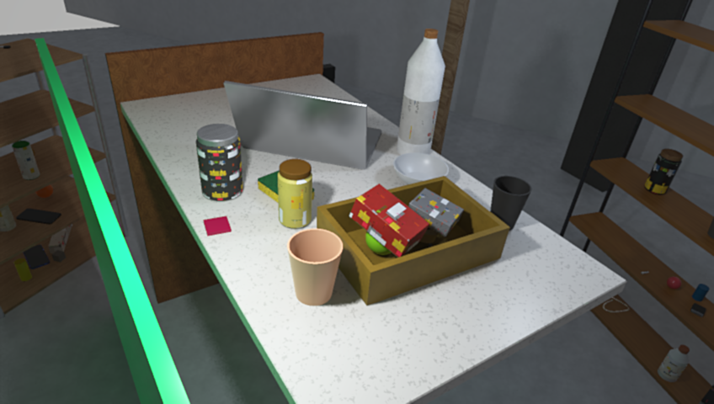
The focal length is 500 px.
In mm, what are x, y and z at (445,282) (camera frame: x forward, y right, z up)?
(898, 160, -145)

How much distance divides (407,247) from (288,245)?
0.210m

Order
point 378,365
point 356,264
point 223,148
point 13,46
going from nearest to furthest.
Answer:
point 378,365, point 356,264, point 223,148, point 13,46

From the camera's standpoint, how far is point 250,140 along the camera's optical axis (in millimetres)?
1225

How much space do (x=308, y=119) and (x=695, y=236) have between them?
1.261 m

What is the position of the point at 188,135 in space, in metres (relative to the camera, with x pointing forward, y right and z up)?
(1.291, -0.437, 0.171)

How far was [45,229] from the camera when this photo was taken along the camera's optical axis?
1.859 meters

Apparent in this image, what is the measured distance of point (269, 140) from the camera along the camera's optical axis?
121.0cm

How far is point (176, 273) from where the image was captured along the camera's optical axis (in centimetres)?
184.5

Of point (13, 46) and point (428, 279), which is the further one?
point (13, 46)

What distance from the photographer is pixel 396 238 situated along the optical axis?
2.780 ft

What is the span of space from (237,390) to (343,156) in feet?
2.913

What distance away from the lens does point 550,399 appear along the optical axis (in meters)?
1.648

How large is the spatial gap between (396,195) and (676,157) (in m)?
1.182

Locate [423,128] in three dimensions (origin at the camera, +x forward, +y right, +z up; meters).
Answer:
(1.230, 0.163, 0.182)

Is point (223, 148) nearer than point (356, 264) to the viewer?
No

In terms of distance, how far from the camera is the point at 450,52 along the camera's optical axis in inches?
90.39

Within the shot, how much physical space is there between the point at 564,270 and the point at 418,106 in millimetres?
502

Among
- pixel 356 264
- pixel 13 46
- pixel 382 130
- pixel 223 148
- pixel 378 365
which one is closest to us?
pixel 378 365

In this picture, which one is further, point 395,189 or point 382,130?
point 382,130

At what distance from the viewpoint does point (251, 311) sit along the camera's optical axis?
31.74 inches

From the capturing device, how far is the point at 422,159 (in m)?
1.217

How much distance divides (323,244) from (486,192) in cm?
49.4
